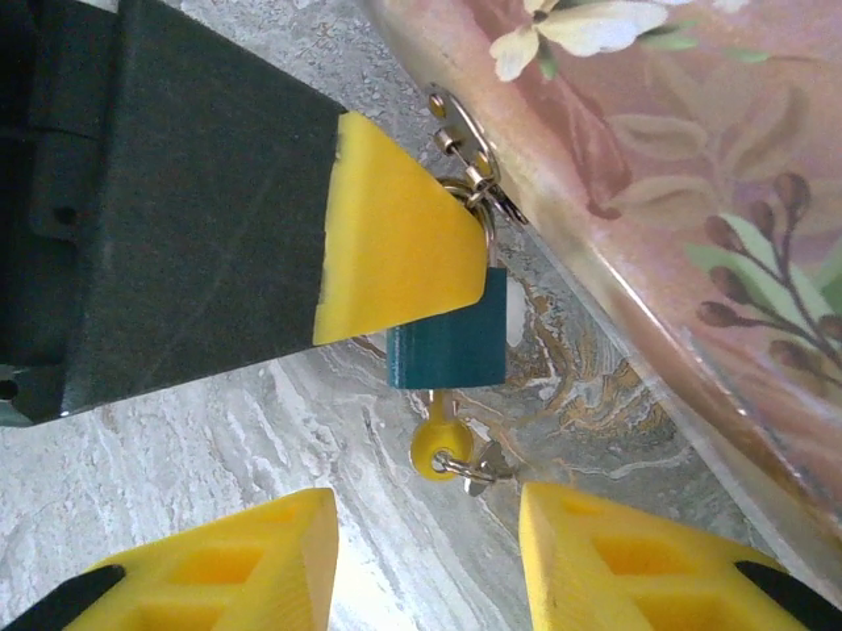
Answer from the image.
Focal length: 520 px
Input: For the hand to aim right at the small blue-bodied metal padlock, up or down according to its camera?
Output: up
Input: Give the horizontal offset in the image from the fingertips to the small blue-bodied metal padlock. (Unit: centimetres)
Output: right by 0.6 cm
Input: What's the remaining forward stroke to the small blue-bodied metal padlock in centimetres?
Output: 2.5 cm
